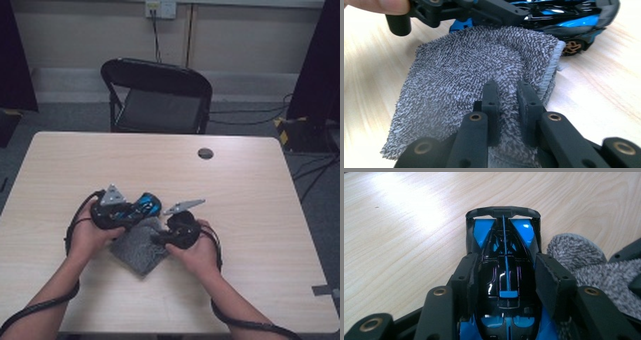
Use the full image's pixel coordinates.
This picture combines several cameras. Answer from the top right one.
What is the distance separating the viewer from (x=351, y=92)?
7.51 inches

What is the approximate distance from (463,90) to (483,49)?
3.2 cm

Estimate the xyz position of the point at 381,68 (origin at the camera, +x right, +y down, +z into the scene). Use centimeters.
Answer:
(-14.3, -2.0, 19.6)

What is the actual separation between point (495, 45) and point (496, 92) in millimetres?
41

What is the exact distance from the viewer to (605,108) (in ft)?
0.37

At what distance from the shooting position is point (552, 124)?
2.42 inches

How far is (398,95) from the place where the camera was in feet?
0.55

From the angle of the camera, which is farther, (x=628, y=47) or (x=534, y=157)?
(x=628, y=47)

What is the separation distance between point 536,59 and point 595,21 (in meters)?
0.06

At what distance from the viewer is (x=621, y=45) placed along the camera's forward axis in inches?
5.15

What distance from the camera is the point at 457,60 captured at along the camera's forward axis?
0.11 meters

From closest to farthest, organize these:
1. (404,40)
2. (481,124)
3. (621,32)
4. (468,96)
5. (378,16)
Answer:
(481,124) → (468,96) → (621,32) → (404,40) → (378,16)

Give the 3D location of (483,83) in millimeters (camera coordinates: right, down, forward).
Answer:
(-5, 0, 93)

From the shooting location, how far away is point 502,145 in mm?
73

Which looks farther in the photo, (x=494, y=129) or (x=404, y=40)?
(x=404, y=40)

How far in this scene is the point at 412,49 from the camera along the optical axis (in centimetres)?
19.7
